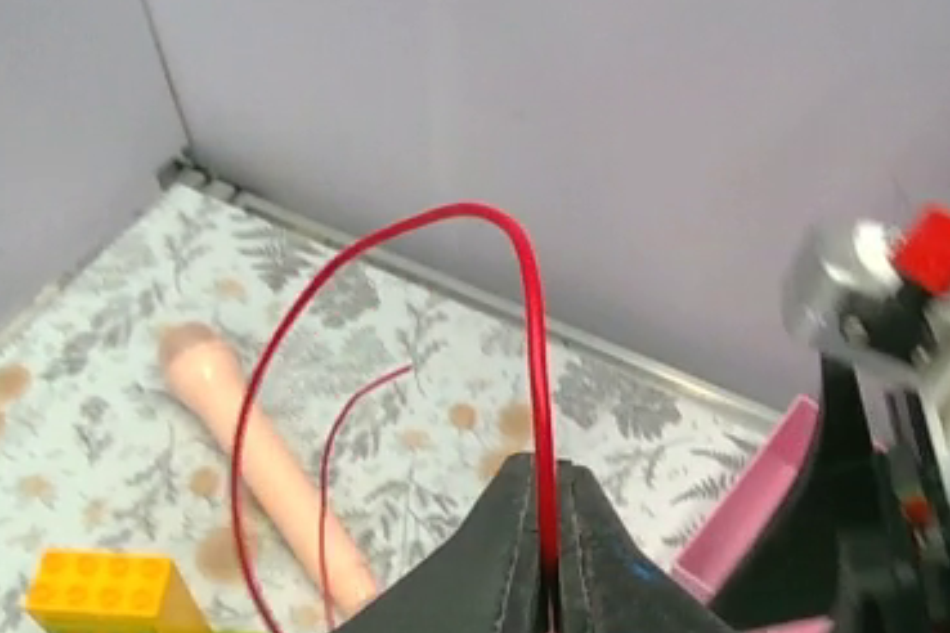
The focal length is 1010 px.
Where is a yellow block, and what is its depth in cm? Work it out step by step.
Location: (99, 603)
Endpoints: (27, 600), (194, 600)
Apparent span = 194 - 27 = 167 px
Real span ≈ 7.8 cm
Depth = focal length * real span / apparent span = 1010 * 7.8 / 167 = 47.2 cm
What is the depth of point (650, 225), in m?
0.679
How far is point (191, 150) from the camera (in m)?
0.843
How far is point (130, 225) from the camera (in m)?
0.786
